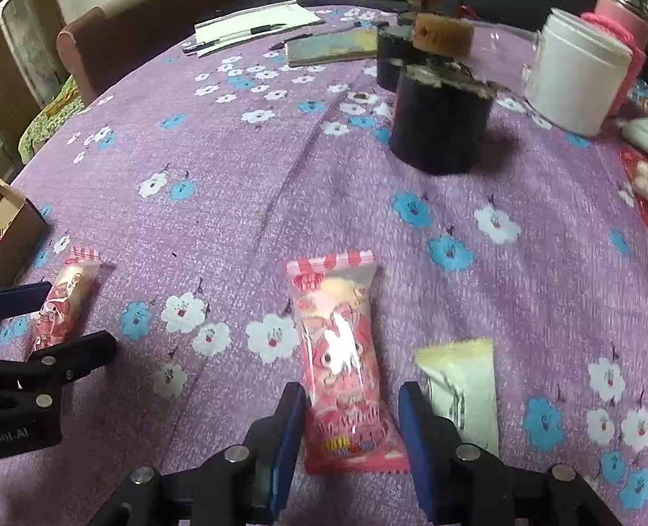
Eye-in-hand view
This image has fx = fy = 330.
Between the white tub at (577, 84) and pixel (363, 491), how far is it?
(a) 32.0 cm
(b) 54.3 cm
=> a
Find the depth of the white tub at (577, 84).
(a) 9.3 cm
(b) 17.8 cm
(c) 34.1 cm
(d) 4.8 cm
=> b
Depth of pixel (255, 270) from the viewer?
(a) 16.0 cm
(b) 9.1 cm
=> a
In terms of distance to the camera, which is greater: pixel (593, 184) or pixel (364, 59)?
(a) pixel (593, 184)
(b) pixel (364, 59)
=> b
What distance separates pixel (363, 491) from the camera?
(a) 10.1 cm
(b) 4.8 cm
=> a
I want to know how far pixel (436, 99) is from the camera.
(a) 1.6 cm
(b) 7.0 cm
(c) 3.3 cm
(d) 14.9 cm
=> d
Of the two, pixel (131, 136) and pixel (146, 212), which one is farther back?
(a) pixel (146, 212)
(b) pixel (131, 136)
=> b
What's the as-the-crow-flies distance from pixel (255, 270) to pixel (593, 184)?
(a) 33.5 cm
(b) 23.0 cm
=> b
